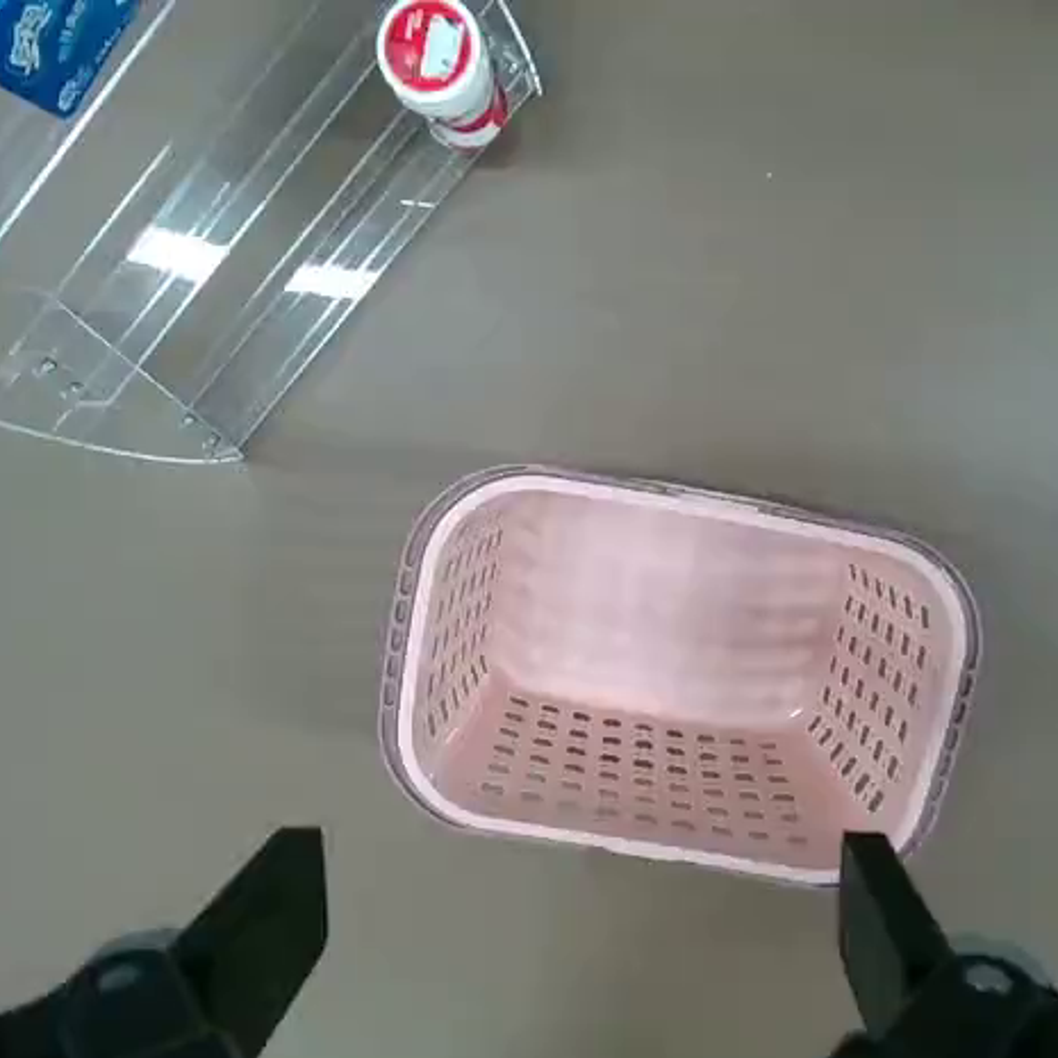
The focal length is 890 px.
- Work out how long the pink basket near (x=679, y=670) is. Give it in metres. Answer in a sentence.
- End to end, the pink basket near (x=679, y=670) spans about 0.299 metres.
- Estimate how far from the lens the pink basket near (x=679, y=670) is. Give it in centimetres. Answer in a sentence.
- In this image, the depth of the pink basket near (x=679, y=670) is roughly 62.7 centimetres.
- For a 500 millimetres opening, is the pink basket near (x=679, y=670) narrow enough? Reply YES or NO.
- YES.
